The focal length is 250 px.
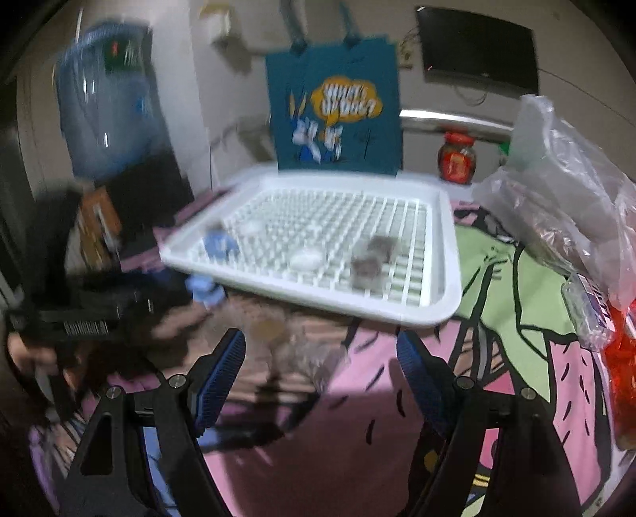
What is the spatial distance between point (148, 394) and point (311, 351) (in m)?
0.110

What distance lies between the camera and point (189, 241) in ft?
0.941

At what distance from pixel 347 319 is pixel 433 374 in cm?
12.2

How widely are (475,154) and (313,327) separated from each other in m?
0.450

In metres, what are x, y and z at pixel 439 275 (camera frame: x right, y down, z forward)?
(0.103, 0.007, 0.192)

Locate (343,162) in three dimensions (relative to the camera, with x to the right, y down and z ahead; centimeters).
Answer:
(4.8, -20.9, 45.7)

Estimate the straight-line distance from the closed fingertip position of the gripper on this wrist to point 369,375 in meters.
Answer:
0.058

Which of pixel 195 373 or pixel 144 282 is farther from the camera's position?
pixel 144 282

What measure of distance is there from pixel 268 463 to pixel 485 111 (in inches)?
68.16

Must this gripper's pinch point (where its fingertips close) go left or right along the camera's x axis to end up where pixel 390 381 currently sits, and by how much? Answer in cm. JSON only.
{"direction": "right", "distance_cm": 4.7}

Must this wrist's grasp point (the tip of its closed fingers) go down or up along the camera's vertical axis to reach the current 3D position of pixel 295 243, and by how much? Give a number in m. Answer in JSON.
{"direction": "up", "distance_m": 0.063}

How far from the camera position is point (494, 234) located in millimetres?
268

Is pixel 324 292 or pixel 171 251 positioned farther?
pixel 171 251

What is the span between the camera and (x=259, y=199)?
0.393m

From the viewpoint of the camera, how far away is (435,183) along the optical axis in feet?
1.402

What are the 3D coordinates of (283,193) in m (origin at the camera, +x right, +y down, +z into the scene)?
(-0.062, -0.125, 0.398)

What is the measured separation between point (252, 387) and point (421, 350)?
0.400 feet

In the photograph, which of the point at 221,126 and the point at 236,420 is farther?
the point at 221,126

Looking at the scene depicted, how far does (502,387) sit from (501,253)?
17.4cm

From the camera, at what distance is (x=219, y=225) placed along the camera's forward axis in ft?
0.969

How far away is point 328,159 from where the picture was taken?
466 mm

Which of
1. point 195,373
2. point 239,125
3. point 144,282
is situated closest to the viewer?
point 195,373

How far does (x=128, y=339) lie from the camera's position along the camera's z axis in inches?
7.55

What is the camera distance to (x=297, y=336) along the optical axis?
17.4 cm

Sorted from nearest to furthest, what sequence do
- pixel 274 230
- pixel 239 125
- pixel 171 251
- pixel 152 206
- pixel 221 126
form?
pixel 171 251 → pixel 274 230 → pixel 152 206 → pixel 221 126 → pixel 239 125

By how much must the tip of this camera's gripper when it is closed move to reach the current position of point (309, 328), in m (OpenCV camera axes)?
(-0.010, 0.014, 0.065)

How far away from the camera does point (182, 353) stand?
0.181 m
